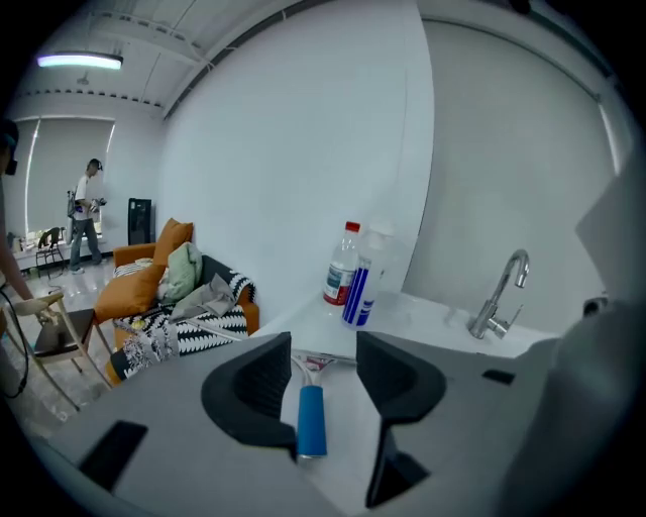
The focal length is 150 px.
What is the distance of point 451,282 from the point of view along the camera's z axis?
0.517 metres

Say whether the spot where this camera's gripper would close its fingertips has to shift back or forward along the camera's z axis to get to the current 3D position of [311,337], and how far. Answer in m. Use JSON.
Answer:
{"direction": "forward", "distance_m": 0.162}

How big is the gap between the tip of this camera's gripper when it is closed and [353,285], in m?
0.214

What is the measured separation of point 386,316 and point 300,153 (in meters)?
0.642

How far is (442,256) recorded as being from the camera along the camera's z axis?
1.716ft

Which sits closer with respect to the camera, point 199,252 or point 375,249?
point 375,249

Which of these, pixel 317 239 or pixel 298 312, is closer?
pixel 298 312

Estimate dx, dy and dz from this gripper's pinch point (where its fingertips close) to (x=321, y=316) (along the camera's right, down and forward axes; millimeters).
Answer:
(-10, 85, 237)

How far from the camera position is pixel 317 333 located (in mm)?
288

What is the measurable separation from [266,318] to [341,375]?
2.130ft

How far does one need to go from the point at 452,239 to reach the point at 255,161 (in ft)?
3.081

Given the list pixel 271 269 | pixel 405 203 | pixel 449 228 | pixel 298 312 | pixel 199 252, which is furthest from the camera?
pixel 199 252

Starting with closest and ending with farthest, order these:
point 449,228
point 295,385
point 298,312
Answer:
point 295,385 → point 298,312 → point 449,228

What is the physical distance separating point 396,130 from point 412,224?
30.8cm

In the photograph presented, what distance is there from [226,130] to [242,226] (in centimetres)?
69.6

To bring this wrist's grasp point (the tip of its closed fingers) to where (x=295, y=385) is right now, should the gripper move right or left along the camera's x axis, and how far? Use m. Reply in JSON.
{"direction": "left", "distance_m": 0.045}

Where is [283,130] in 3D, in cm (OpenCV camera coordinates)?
(-17.2, -56.0, 54.4)

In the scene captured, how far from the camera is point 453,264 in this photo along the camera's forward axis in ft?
1.661

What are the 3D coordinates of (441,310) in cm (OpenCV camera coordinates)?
(37.1, 16.3, 38.9)

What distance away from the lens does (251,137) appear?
62.6 cm

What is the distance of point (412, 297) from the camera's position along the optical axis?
424 mm

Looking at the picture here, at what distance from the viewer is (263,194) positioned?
24.93 inches

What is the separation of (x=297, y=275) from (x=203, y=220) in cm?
87.0

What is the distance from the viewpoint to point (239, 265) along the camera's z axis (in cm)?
77.7

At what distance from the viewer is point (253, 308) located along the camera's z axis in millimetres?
738

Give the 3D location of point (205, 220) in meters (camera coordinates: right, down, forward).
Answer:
(-0.817, -0.262, 0.898)

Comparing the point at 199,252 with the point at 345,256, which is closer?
the point at 345,256
